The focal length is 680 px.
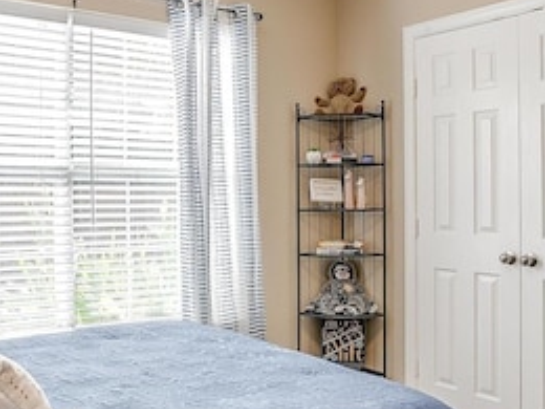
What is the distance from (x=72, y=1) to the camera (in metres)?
3.19

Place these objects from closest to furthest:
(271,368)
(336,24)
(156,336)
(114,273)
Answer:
1. (271,368)
2. (156,336)
3. (114,273)
4. (336,24)

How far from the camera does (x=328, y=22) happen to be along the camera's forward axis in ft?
13.8

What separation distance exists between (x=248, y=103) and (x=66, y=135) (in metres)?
0.98

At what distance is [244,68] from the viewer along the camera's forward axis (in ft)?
11.9

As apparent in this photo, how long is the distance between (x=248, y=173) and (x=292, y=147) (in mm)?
463

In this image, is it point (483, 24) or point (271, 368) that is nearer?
point (271, 368)

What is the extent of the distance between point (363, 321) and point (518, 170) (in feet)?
4.33

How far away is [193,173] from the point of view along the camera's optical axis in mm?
3447

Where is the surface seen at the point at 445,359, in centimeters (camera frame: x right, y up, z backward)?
(93, -84, -365)

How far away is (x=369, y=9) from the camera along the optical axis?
4.04 m

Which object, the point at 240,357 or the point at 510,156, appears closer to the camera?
the point at 240,357

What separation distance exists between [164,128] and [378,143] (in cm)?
128

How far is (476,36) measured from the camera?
3.45 meters

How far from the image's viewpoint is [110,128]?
3314 millimetres

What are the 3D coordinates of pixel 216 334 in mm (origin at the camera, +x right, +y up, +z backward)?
(-225, -522, -2711)

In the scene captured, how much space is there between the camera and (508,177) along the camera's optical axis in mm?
3317

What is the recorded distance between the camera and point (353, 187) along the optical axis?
4004 millimetres

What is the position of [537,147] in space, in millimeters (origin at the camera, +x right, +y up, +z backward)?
(1237, 263, -3194)

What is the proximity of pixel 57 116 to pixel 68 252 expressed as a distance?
637mm

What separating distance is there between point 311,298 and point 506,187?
133cm

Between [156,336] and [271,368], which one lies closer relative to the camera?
[271,368]

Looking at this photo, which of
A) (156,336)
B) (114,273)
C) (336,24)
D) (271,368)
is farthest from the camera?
(336,24)
